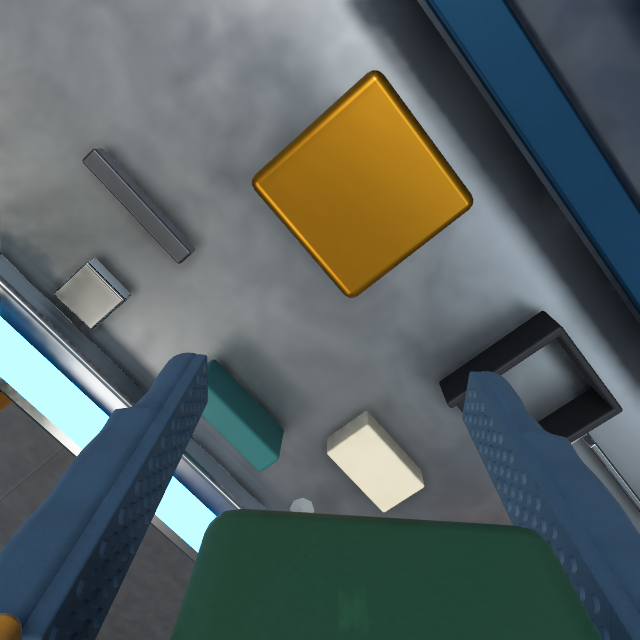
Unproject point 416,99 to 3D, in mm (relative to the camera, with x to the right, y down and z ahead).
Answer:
(60, -137, 328)

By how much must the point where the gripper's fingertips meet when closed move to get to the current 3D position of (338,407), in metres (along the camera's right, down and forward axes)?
(0.009, 0.046, 0.236)

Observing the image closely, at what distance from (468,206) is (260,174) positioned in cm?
11.4

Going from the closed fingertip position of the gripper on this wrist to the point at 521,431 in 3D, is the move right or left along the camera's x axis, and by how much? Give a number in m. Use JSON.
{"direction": "right", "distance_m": 0.044}

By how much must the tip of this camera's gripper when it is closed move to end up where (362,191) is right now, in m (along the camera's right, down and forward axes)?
(0.018, -0.090, 0.117)

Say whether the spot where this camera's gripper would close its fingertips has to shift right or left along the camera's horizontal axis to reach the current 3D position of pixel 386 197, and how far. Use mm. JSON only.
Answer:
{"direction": "right", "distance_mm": 31}

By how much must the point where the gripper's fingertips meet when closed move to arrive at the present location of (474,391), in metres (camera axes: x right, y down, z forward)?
(0.040, 0.000, -0.011)

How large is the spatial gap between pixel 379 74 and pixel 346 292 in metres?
0.115

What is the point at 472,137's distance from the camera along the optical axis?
33.5 cm

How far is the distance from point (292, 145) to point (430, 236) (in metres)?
0.089

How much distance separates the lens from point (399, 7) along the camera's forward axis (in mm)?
312

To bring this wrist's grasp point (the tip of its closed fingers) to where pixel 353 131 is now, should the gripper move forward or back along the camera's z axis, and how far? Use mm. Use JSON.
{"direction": "forward", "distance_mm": 107}

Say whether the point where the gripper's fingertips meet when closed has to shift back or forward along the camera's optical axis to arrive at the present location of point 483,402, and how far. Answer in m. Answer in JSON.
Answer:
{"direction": "back", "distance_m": 0.018}

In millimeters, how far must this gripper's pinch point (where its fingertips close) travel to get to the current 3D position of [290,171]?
154

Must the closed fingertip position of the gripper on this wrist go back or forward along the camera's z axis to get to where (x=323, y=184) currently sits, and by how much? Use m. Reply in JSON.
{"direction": "forward", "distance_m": 0.117}

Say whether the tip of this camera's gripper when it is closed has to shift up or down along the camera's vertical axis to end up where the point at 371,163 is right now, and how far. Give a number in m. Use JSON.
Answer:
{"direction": "up", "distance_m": 0.104}

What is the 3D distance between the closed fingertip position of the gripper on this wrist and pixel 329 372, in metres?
0.227

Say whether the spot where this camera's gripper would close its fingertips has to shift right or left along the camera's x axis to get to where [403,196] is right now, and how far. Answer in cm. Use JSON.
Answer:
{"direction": "right", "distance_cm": 4.0}

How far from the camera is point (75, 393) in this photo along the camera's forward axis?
14.56 inches

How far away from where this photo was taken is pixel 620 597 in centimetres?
8.3
